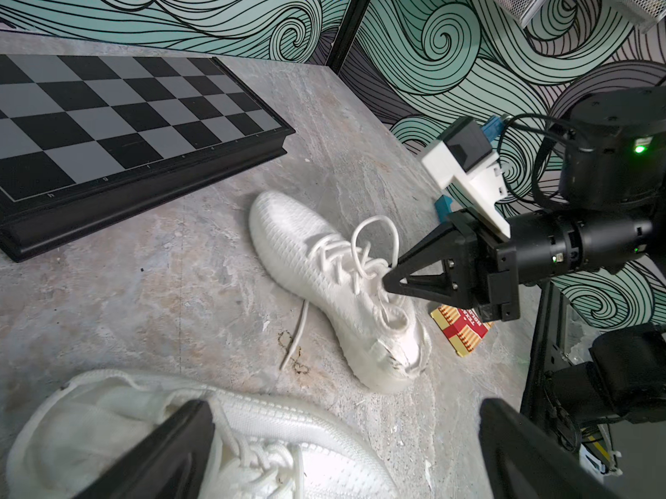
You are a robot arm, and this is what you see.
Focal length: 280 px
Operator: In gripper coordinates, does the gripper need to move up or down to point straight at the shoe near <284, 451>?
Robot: Down.
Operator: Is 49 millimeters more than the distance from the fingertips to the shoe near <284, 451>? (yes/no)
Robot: No.
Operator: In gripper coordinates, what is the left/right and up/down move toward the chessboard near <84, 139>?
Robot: Left 217 millimeters, up 63 millimeters.
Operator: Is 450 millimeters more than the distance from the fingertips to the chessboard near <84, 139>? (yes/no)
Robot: Yes.
